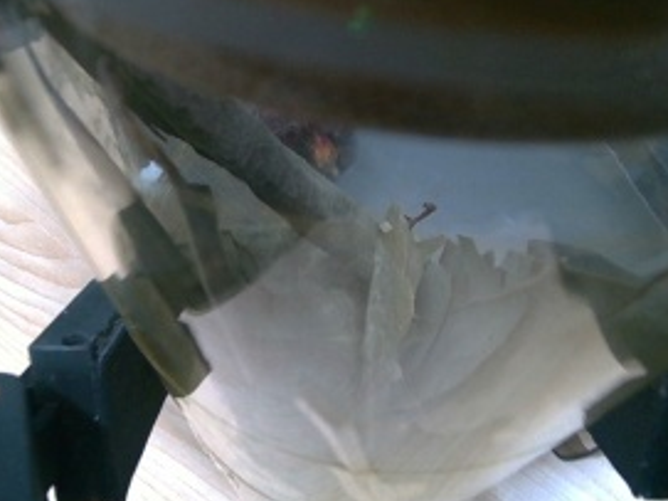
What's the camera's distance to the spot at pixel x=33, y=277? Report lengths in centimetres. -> Its depth is about 36.0 cm.
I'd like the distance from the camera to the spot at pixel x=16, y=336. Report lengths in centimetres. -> Around 33.3 cm.
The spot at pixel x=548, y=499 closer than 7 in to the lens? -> No.
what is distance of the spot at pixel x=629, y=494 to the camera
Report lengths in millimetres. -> Depth: 303 mm.
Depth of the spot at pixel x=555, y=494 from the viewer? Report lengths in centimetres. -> 30.1 cm.
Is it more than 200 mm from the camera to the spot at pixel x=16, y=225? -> Yes.
